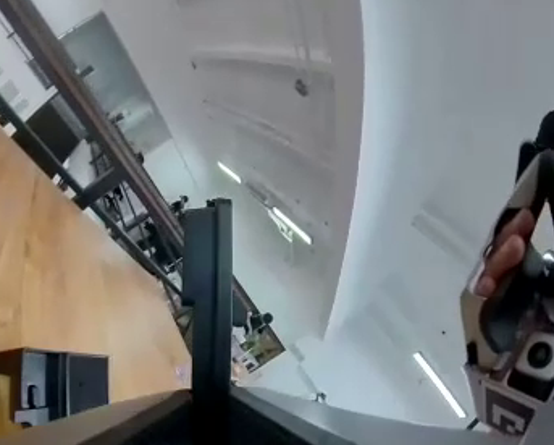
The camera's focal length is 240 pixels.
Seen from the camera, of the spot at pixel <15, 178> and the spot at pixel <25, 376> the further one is the spot at pixel <15, 178>.
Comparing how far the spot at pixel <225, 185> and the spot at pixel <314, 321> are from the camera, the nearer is the spot at pixel <314, 321>.
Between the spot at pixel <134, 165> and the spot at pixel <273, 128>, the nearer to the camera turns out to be the spot at pixel <134, 165>.
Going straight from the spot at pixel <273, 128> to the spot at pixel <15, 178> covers 385 centimeters.
